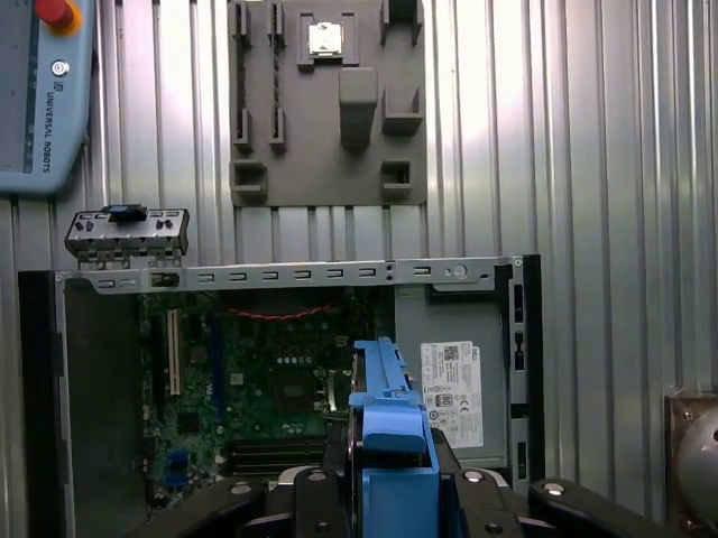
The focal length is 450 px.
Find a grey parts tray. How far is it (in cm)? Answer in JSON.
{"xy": [328, 86], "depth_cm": 46.7}
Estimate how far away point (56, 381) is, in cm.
30.5
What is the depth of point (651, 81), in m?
0.484
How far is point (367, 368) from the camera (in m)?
0.191
